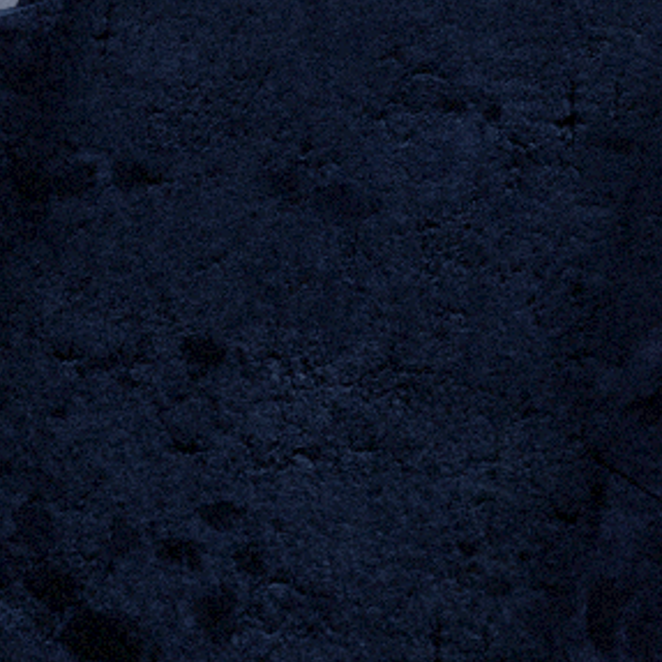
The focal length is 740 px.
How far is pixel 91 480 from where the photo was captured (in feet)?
8.57

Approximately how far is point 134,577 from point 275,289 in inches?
42.3

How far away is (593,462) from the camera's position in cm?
234

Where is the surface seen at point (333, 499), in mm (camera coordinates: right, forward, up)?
(0, 2474, -531)

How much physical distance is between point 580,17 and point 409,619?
2.05 meters

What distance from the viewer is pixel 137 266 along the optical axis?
2.66 metres

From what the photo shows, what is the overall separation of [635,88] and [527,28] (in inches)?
16.4

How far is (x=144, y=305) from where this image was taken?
8.67ft

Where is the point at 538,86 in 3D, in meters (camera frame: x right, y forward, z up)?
(0.71, 2.49, 0.84)

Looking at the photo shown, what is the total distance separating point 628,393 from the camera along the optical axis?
2.19 metres

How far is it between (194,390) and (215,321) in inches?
9.8

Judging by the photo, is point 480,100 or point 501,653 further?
point 480,100

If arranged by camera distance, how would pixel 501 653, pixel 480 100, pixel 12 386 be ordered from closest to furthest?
pixel 501 653 → pixel 480 100 → pixel 12 386

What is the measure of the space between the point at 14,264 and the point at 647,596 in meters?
2.32

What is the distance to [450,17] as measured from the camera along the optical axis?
256 centimetres

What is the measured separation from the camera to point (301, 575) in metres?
2.47

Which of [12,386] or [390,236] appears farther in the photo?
[12,386]

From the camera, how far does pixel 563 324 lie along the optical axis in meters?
2.41

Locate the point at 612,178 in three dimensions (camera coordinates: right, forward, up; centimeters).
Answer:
(91, 242, 51)

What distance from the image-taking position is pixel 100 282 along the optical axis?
8.78 ft

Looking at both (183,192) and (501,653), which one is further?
(183,192)

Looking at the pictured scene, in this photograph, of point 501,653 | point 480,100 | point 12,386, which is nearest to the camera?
point 501,653

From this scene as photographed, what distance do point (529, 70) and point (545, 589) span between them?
1667 mm
